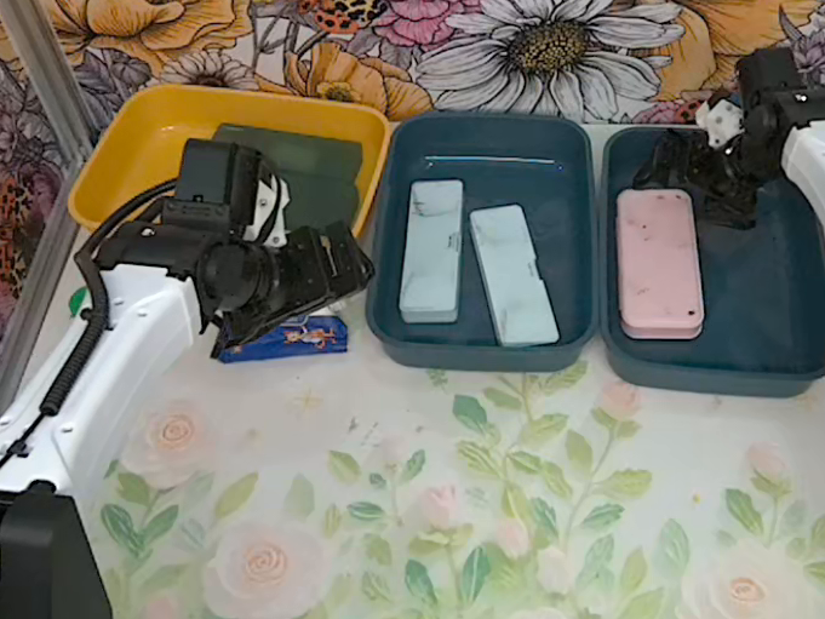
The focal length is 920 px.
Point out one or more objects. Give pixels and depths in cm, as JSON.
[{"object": "small teal plastic tray", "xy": [419, 145], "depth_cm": 113.4}]
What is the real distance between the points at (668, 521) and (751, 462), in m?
0.113
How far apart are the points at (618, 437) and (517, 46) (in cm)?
50.8
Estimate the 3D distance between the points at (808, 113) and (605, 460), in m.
0.399
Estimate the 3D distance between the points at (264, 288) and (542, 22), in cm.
56.7
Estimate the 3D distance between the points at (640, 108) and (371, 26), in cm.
38.2
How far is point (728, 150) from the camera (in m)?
0.980
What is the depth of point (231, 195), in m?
0.697
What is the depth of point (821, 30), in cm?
116.3
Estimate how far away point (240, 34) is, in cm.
116.2
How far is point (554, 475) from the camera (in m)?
0.934
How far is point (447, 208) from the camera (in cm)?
111.9
